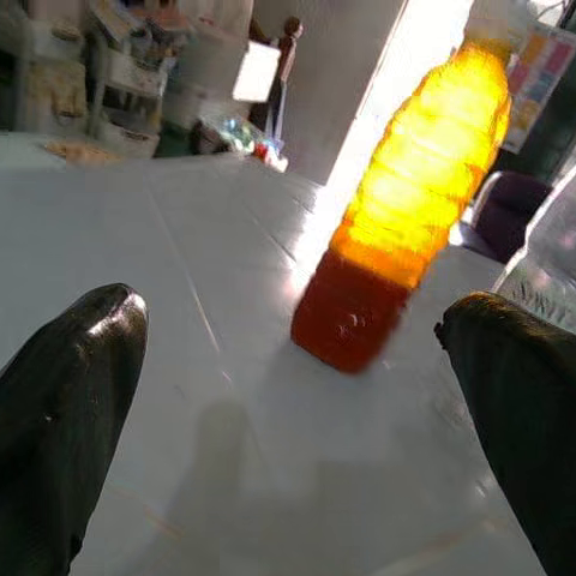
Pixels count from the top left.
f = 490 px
Question: the depth at the orange-and-red bottle seen at (402, 229)? (Unit: inches) Tell me briefly.
Answer: The depth of the orange-and-red bottle seen at (402, 229) is 9.8 inches.

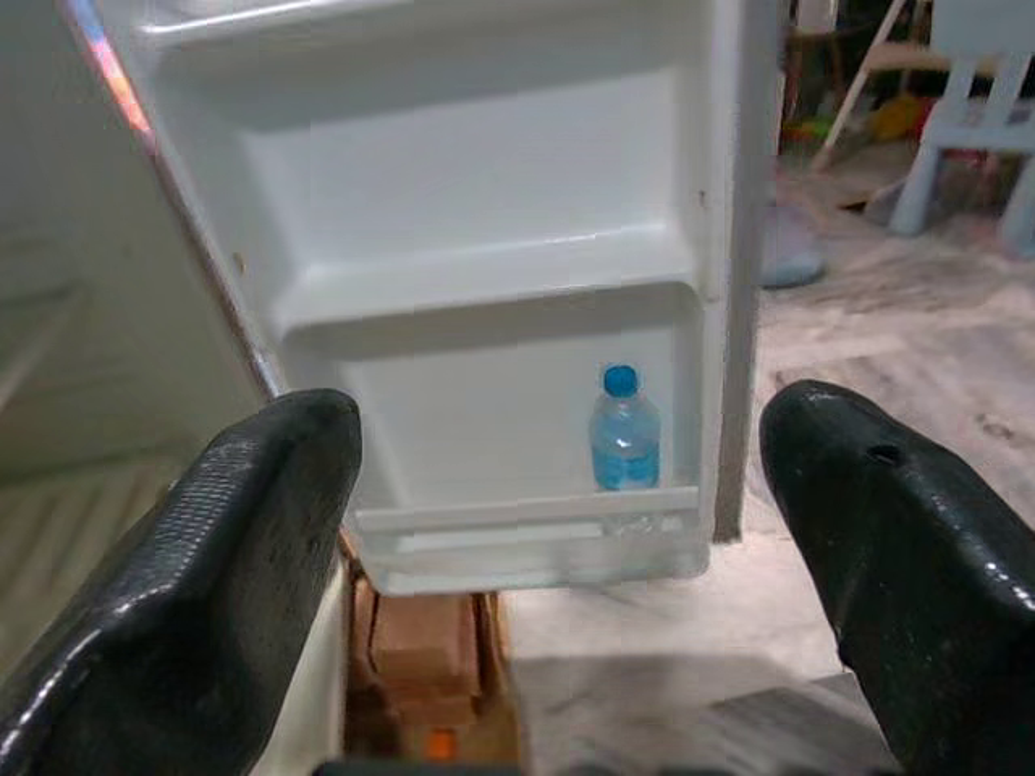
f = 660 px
Question: the depth at the bottle seen at (623, 430)? (Unit: inches) Tell me briefly.
Answer: The depth of the bottle seen at (623, 430) is 21.9 inches.

